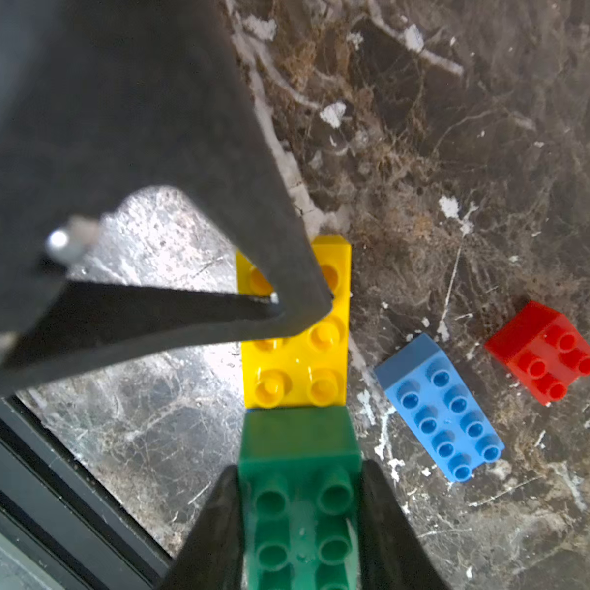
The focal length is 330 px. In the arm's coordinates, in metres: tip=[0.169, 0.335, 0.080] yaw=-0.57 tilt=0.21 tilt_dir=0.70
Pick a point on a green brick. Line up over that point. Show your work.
Green brick: pixel (300, 500)
Going straight down, the gripper lands at: (303, 482)
Gap right in the picture ≈ -0.001 m
Gap up in the picture ≈ 0.003 m
Picture right, in the arm's axes = (cos(yaw), sin(yaw)) = (cos(-0.57), sin(-0.57)) = (0.842, -0.540)
Picture up, in the arm's axes = (-sin(yaw), cos(yaw)) = (0.540, 0.842)
Move = gap right · picture right + gap up · picture up = -0.001 · (0.842, -0.540) + 0.003 · (0.540, 0.842) = (0.001, 0.003) m
Target = tip + move = (0.169, 0.335) + (0.001, 0.003) = (0.170, 0.338) m
Length of the move = √(0.001² + 0.003²) = 0.003 m
Lined up before moving (within 0.02 m)? 0.003 < 0.02, so yes
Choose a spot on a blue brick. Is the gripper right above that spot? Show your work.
Blue brick: pixel (438, 408)
Going straight down, the gripper lands at: (303, 482)
Gap right in the picture ≈ 0.067 m
Gap up in the picture ≈ -0.013 m (measured parallel to the ground, though from here the point appears above the landing spot)
Picture right, in the arm's axes = (cos(yaw), sin(yaw)) = (cos(-0.57), sin(-0.57)) = (0.842, -0.540)
Picture up, in the arm's axes = (-sin(yaw), cos(yaw)) = (0.540, 0.842)
Move = gap right · picture right + gap up · picture up = 0.067 · (0.842, -0.540) + (-0.013) · (0.540, 0.842) = (0.049, -0.047) m
Target = tip + move = (0.169, 0.335) + (0.049, -0.047) = (0.218, 0.288) m
Length of the move = √(0.049² + (-0.047)²) = 0.068 m
Lined up (within 0.02 m)? 0.068 ≥ 0.02, so no
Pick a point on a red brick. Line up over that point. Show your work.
Red brick: pixel (543, 352)
Going straight down, the gripper lands at: (303, 482)
Gap right in the picture ≈ 0.113 m
Gap up in the picture ≈ 0.012 m
Picture right, in the arm's axes = (cos(yaw), sin(yaw)) = (cos(-0.57), sin(-0.57)) = (0.842, -0.540)
Picture up, in the arm's axes = (-sin(yaw), cos(yaw)) = (0.540, 0.842)
Move = gap right · picture right + gap up · picture up = 0.113 · (0.842, -0.540) + 0.012 · (0.540, 0.842) = (0.102, -0.051) m
Target = tip + move = (0.169, 0.335) + (0.102, -0.051) = (0.271, 0.284) m
Length of the move = √(0.102² + (-0.051)²) = 0.114 m
Lined up before moving (within 0.02 m)? 0.114 ≥ 0.02, so no
